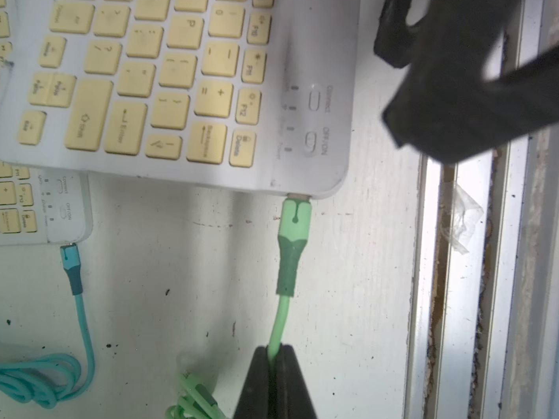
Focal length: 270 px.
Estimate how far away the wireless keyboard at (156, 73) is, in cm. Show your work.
Physical span ≈ 14.1 cm
Edge pixels: (8, 63), (353, 87)
Span in the image = √((353 - 8)² + (87 - 63)²) = 346 px
Distance = focal length × physical span / span in the image = 270 × 14.1 / 346 = 11.0 cm
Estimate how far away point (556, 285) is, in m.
0.165
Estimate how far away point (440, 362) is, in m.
0.177
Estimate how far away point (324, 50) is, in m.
0.101
